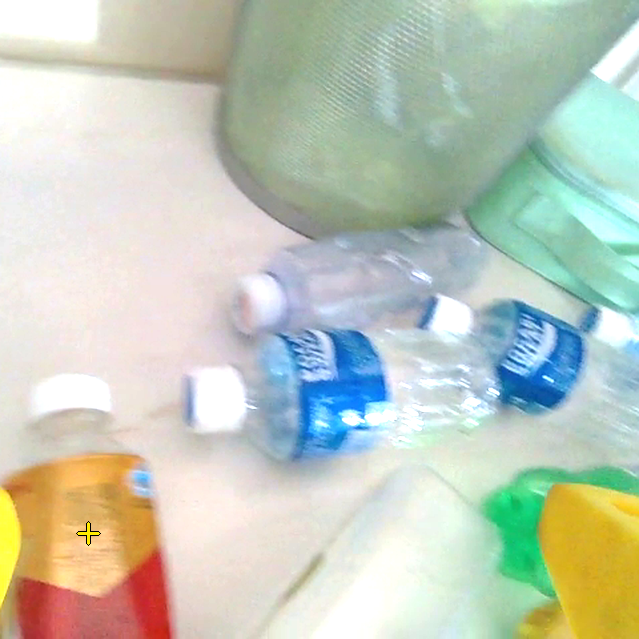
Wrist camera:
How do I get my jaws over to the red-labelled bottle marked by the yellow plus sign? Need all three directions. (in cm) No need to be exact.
6 cm left, 7 cm down and 6 cm forward to reach the red-labelled bottle marked by the yellow plus sign.
